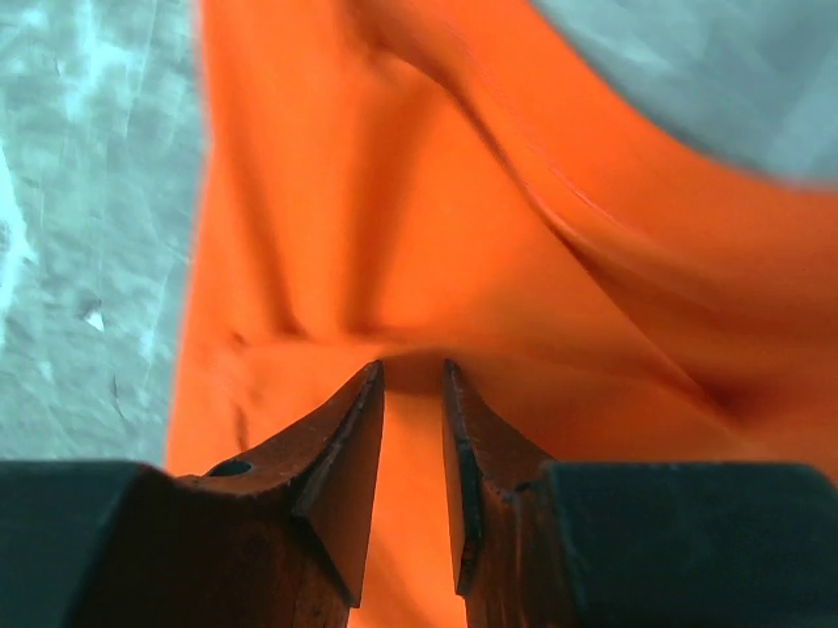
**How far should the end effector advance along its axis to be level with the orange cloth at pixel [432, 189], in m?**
Around 0.030 metres forward.

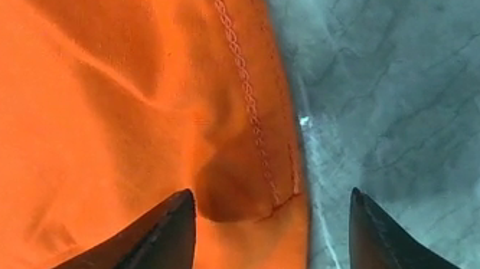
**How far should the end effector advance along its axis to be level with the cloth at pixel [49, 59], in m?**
Around 0.029 metres forward.

